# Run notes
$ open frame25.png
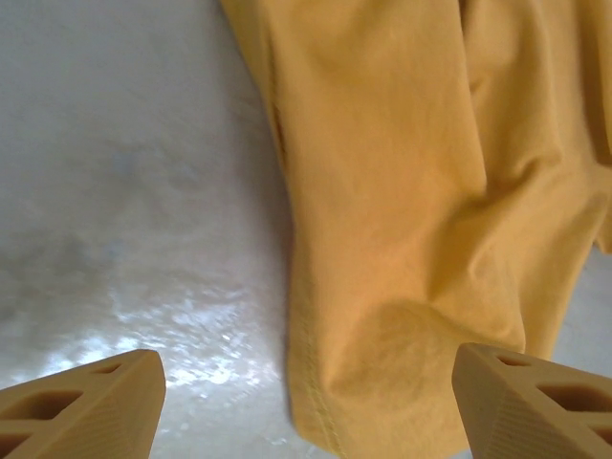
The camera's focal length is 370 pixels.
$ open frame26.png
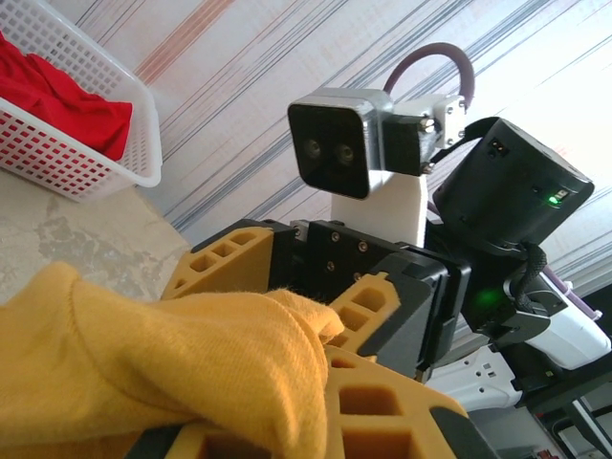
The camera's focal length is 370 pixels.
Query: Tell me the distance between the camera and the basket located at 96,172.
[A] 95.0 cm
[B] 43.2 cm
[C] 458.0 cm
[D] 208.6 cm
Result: [B] 43.2 cm
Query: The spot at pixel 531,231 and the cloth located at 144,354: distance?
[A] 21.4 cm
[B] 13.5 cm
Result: [A] 21.4 cm
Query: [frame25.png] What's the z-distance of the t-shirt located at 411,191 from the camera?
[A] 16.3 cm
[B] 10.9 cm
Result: [A] 16.3 cm
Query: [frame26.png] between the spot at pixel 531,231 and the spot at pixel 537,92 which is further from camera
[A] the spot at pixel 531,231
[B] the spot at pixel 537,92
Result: [B] the spot at pixel 537,92
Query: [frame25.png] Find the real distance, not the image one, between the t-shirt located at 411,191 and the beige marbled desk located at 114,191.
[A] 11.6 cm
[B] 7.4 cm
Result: [A] 11.6 cm
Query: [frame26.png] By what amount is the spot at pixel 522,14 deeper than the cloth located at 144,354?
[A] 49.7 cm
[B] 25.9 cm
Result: [A] 49.7 cm
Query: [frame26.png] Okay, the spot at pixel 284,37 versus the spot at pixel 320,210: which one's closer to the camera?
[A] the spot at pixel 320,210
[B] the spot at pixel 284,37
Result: [B] the spot at pixel 284,37
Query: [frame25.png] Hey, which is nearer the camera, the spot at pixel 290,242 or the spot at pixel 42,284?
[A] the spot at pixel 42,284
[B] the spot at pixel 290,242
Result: [A] the spot at pixel 42,284
